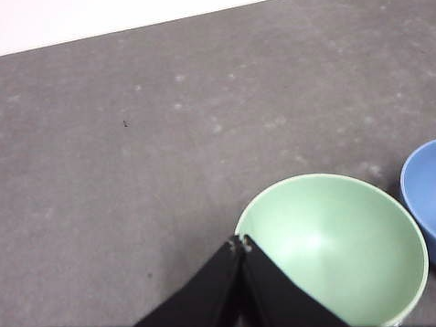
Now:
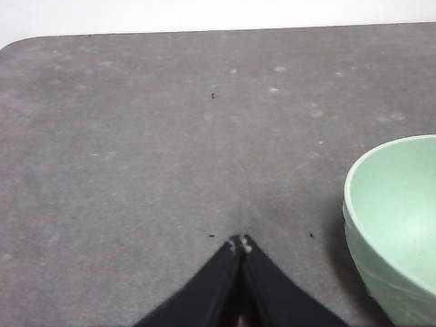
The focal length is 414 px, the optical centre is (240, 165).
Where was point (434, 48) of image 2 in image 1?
[310, 29]
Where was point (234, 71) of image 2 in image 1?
[139, 88]
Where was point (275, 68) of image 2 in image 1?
[175, 78]
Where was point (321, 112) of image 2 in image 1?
[220, 127]
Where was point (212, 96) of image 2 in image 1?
[124, 124]
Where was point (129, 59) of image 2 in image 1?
[35, 89]
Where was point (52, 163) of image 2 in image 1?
[1, 232]
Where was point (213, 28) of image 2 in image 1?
[108, 31]
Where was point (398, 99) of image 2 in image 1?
[281, 99]
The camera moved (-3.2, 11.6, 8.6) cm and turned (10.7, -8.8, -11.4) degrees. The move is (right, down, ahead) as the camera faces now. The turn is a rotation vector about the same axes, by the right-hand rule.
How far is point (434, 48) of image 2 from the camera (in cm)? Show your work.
Same point in image 1: (310, 29)
Lens distortion: small
With the camera's turn undone = (310, 29) rotated by (-10.7, 8.8, 11.4) degrees = (392, 129)
Disparity in y = 129 - 48 = 81 px
Pixels from centre = 129 - 165 = -36 px
Depth = (focal length * move down - pixels from centre * move ahead) / disparity = (414 * 11.6 - (-36) * 8.6) / 81 = (4802.4 - (-309.6)) / 81 = 5112 / 81 = 63.1 cm
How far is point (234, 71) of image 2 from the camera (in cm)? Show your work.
Same point in image 1: (139, 88)
Lens distortion: small
With the camera's turn undone = (139, 88) rotated by (-10.7, 8.8, 11.4) degrees = (214, 155)
Disparity in y = 155 - 71 = 84 px
Pixels from centre = 155 - 165 = -10 px
Depth = (focal length * move down - pixels from centre * move ahead) / disparity = (414 * 11.6 - (-10) * 8.6) / 84 = (4802.4 - (-86)) / 84 = 4888.4 / 84 = 58.2 cm
